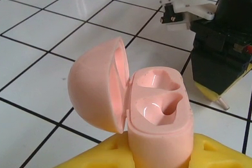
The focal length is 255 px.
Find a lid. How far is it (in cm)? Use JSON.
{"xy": [100, 88], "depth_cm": 6.8}
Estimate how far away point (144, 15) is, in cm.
48.8
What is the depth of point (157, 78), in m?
0.106
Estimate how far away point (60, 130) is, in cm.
28.2
